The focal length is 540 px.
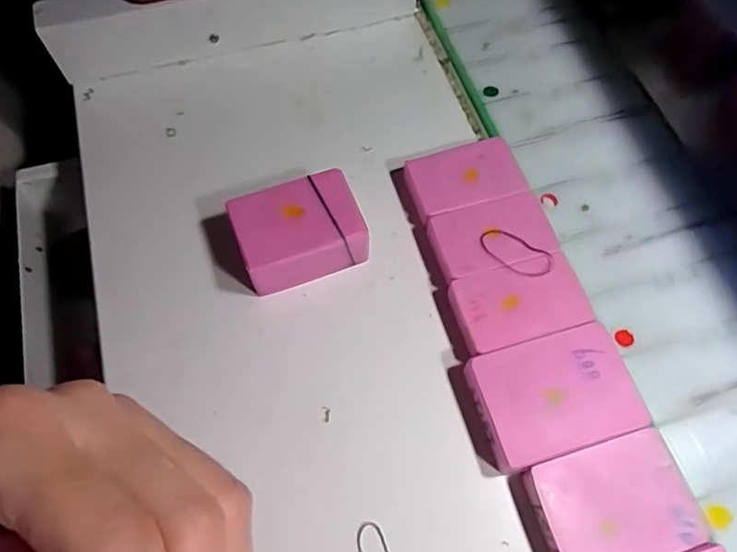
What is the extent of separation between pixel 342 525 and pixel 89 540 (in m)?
0.177

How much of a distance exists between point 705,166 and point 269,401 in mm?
317

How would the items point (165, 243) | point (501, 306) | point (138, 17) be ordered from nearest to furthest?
point (501, 306) < point (165, 243) < point (138, 17)

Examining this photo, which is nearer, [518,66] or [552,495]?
[552,495]

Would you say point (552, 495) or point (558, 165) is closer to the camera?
point (552, 495)

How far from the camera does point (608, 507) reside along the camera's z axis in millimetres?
248

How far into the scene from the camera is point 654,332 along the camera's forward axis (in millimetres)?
297

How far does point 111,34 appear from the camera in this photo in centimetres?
36.5

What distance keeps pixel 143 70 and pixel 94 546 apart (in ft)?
1.198

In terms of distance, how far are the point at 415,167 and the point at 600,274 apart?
0.417 feet

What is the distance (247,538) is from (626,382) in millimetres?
206

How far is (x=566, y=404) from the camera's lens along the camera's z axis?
26.8 cm

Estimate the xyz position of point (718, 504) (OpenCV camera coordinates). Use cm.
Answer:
(17.2, 11.2, 25.8)

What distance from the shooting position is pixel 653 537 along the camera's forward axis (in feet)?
0.791

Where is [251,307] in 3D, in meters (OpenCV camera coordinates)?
(-0.067, 0.018, 0.313)

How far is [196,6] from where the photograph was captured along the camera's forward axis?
1.208 feet

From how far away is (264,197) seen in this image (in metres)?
0.306

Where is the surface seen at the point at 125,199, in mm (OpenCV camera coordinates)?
(-148, -46, 338)

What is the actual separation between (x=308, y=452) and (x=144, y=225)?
16.8cm

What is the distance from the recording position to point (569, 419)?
264 mm

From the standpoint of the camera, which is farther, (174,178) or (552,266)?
(174,178)

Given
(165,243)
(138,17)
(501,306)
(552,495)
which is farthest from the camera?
(138,17)

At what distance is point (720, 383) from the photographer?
28.4 cm
